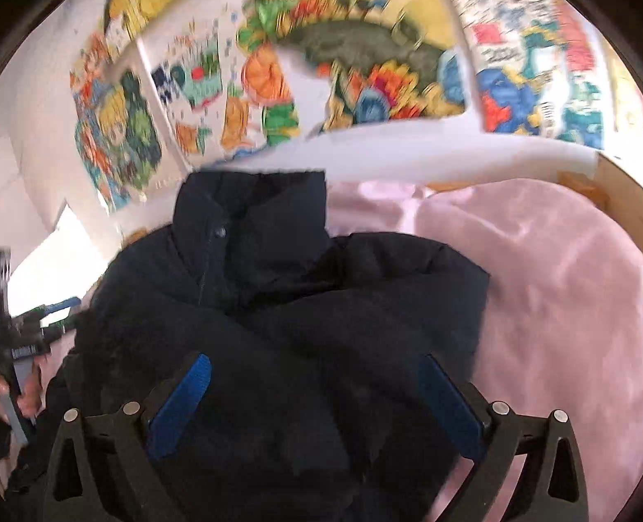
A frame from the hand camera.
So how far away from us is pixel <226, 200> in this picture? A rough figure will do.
0.26 m.
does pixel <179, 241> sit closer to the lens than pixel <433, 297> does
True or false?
False.
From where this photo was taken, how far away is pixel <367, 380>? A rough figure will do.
0.12 m.
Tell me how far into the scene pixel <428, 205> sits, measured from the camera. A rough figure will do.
0.27 m.
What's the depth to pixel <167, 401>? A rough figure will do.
0.06 m.
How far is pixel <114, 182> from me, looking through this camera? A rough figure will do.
0.53 m.
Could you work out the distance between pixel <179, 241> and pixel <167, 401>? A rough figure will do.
0.22 m.
